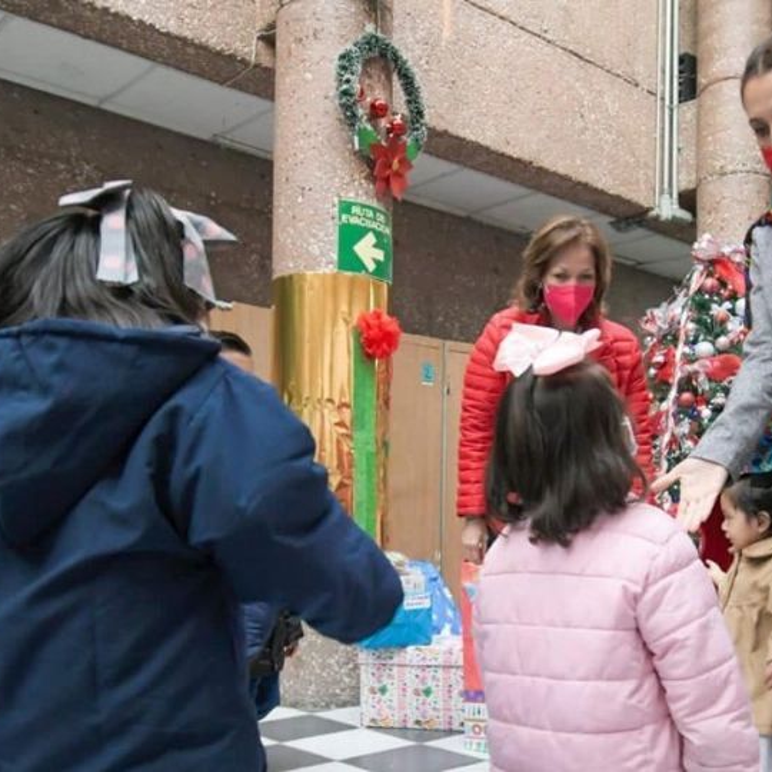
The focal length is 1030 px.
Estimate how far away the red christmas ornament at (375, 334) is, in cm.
380.3
